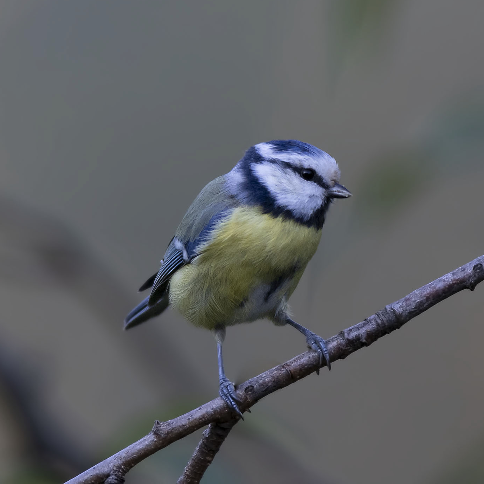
What's the distance from my viewpoint to the blue tit, in meters? Roughly is fine.
=> approx. 0.25m
